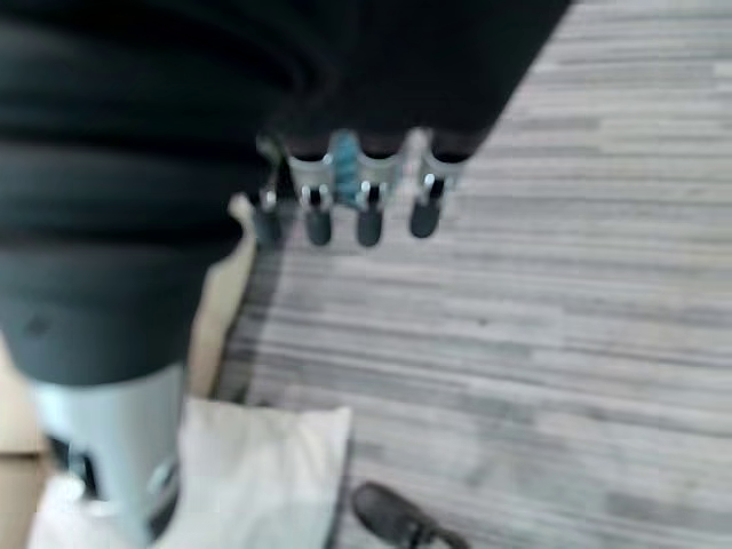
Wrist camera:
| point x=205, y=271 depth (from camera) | 8.8 cm |
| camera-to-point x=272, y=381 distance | 70.2 cm |
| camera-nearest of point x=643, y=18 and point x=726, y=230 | Point x=726, y=230 |
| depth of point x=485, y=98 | 8.3 cm |
